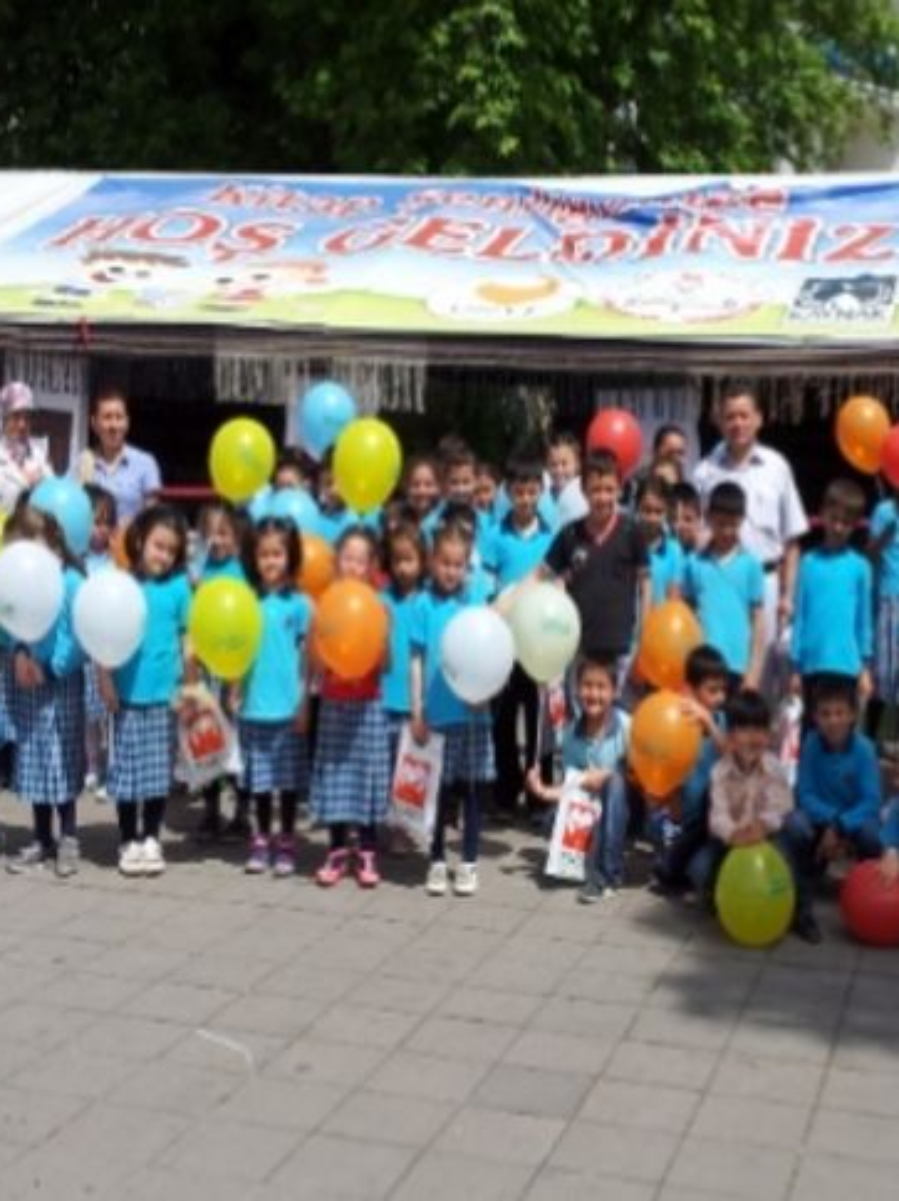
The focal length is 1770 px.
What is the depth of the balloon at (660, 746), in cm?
666.4
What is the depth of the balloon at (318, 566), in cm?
759.8
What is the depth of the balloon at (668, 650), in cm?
703.1
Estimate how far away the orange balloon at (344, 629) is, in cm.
679.7
